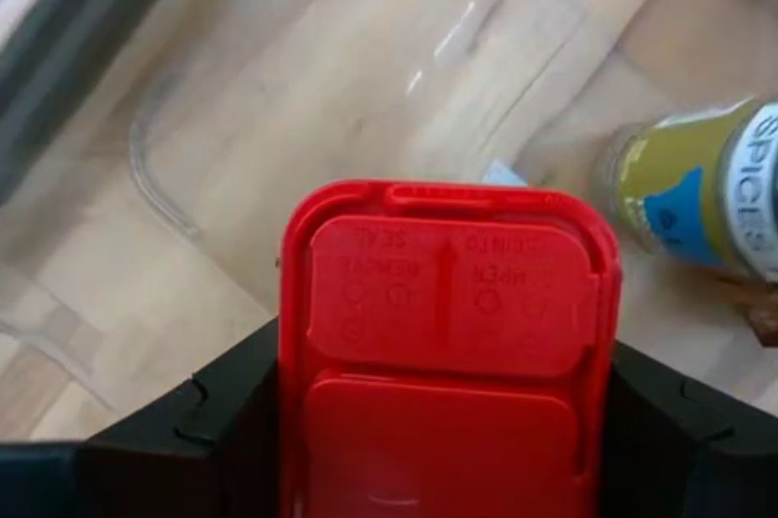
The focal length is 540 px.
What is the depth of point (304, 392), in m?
0.077
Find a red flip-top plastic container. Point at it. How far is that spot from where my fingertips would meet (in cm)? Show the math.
Where the fingertips would meet: pixel (422, 329), depth ≈ 11.0 cm
Red flip-top plastic container: pixel (447, 356), depth ≈ 7.2 cm
Ahead = object depth − fingertip depth = 7.2 − 11.0 = -3.8 cm
Right of the fingertips ≈ 0.0 cm
Down from the fingertips ≈ -0.3 cm
Distance = √(ahead² + right² + down²) = √((-3.8)² + 0.0² + (-0.3)²) = 3.8 cm
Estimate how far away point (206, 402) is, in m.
0.067
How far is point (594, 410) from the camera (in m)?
0.074
